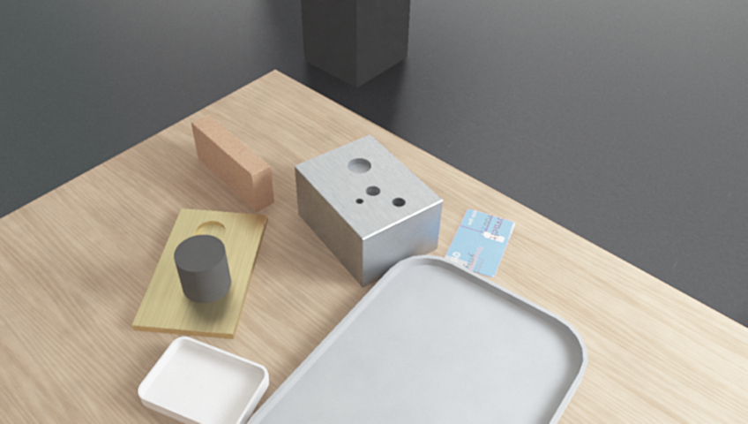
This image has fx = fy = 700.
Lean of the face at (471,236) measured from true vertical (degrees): 90
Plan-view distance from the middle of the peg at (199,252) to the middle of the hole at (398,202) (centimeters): 19.4
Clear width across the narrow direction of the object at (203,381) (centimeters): 6.4
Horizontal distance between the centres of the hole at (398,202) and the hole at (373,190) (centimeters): 3.0
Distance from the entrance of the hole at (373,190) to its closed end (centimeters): 0.9
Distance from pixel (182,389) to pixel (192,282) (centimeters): 9.7
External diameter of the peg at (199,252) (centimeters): 4.7
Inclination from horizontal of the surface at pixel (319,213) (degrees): 90
